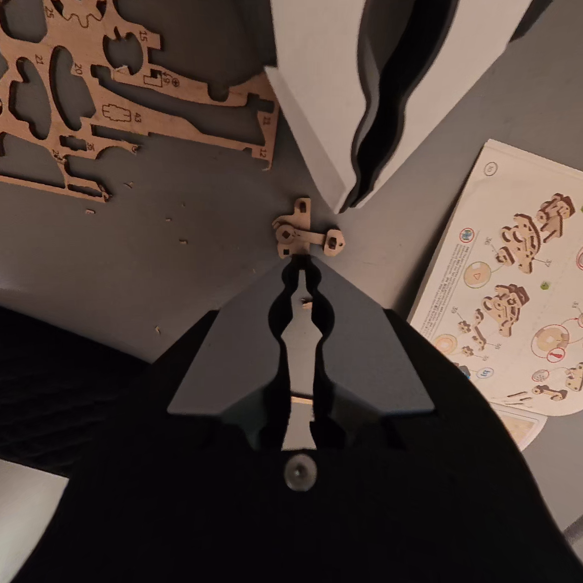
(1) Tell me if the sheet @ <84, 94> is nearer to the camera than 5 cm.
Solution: No.
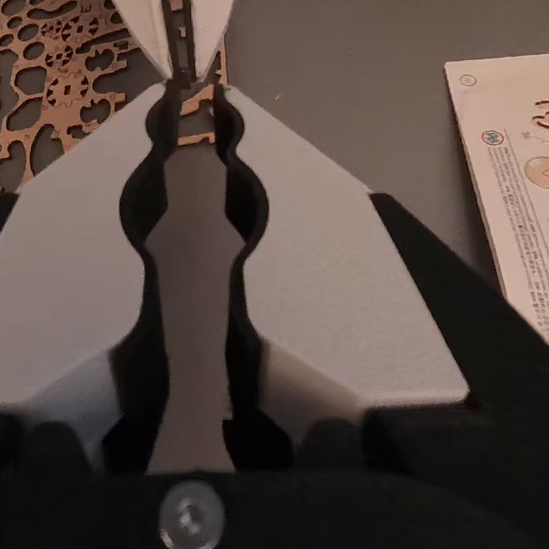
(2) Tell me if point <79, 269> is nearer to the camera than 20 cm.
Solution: Yes.
